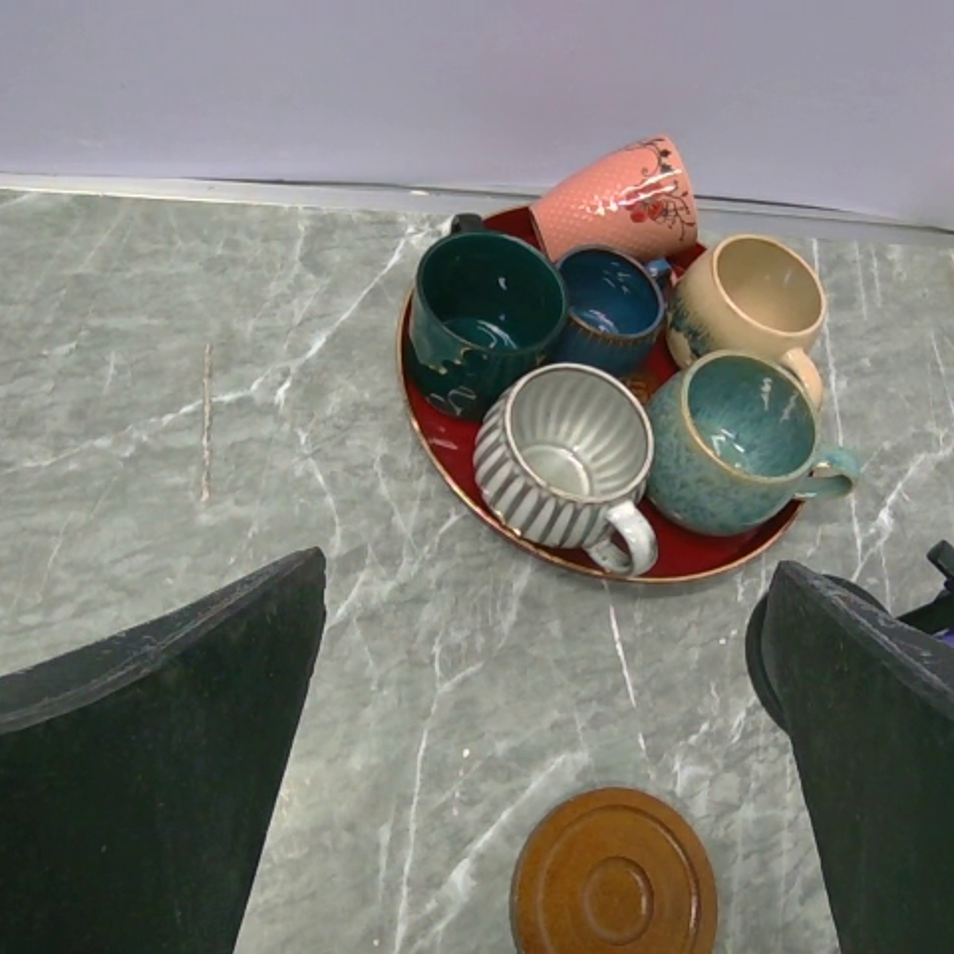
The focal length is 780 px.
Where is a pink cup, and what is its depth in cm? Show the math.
Location: (629, 203)
Endpoints: (540, 236), (688, 186)
Size in the image = √((688 - 540)² + (236 - 186)²) = 156 px
True size ≈ 10.5 cm
Distance from the camera = focal length · true size / size in the image = 780 · 10.5 / 156 = 52.5 cm
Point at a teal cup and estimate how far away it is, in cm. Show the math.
Location: (766, 418)
Endpoints: (707, 356), (766, 519)
Size in the image = √((766 - 707)² + (519 - 356)²) = 173 px
True size ≈ 10.4 cm
Distance from the camera = focal length · true size / size in the image = 780 · 10.4 / 173 = 46.9 cm
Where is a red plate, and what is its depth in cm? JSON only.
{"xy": [686, 555], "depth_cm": 49.3}
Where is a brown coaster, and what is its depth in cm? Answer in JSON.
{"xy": [611, 875], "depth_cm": 40.0}
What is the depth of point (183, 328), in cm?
47.5
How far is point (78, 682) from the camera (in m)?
0.09
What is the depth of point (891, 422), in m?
0.62
